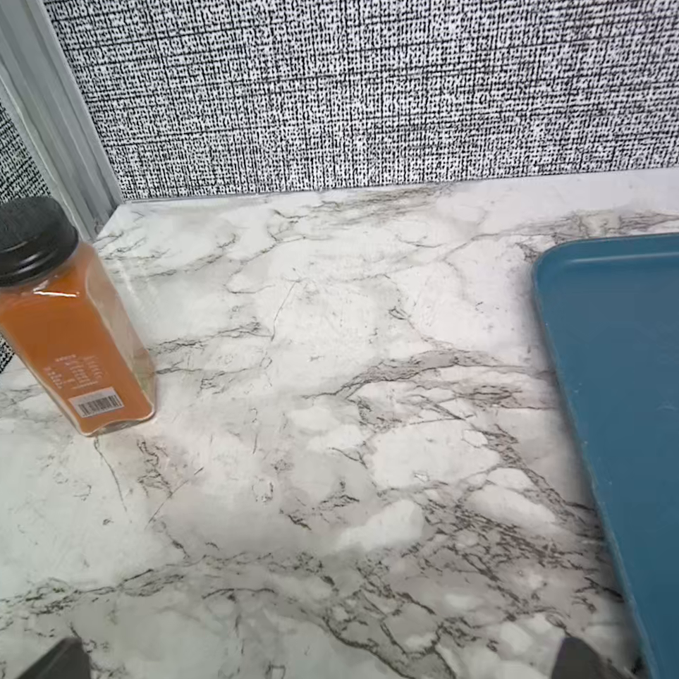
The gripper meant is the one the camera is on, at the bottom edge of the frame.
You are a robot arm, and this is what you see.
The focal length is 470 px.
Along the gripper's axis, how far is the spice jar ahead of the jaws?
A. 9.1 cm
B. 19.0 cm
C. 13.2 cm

C. 13.2 cm

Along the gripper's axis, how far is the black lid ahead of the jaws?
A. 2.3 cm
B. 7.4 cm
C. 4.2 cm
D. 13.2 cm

D. 13.2 cm

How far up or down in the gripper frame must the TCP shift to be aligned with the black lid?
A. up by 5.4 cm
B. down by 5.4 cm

A. up by 5.4 cm

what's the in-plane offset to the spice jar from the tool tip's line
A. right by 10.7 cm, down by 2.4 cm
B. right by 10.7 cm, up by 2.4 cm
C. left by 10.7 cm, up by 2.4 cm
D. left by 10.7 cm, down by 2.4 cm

C. left by 10.7 cm, up by 2.4 cm

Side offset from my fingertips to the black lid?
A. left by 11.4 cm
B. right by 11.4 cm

A. left by 11.4 cm

